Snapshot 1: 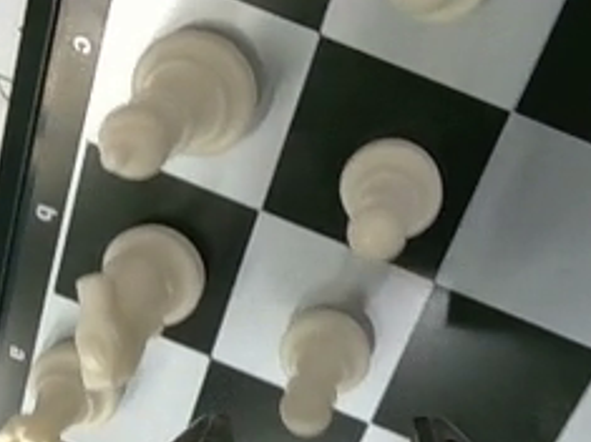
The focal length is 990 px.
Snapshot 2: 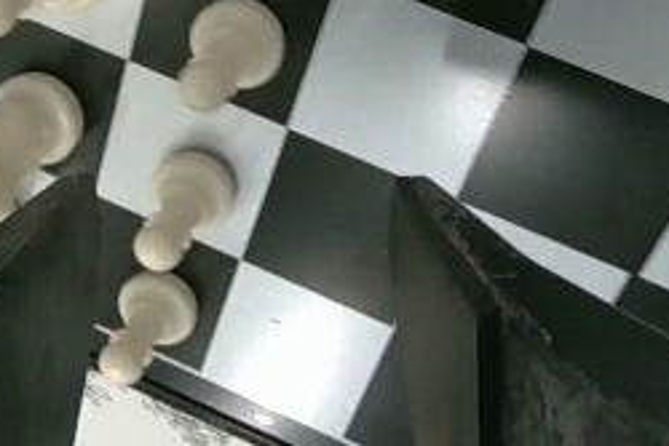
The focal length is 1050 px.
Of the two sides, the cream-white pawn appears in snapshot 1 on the right.
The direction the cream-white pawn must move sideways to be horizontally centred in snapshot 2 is right.
